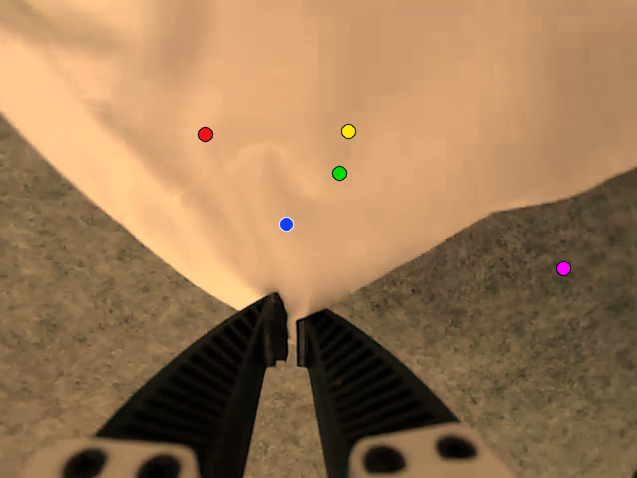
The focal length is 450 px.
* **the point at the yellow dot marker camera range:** 0.127m
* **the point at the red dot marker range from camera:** 0.124m
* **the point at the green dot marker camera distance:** 0.131m
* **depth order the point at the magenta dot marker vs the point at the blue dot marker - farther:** the point at the magenta dot marker
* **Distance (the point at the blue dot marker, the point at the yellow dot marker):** 0.032m
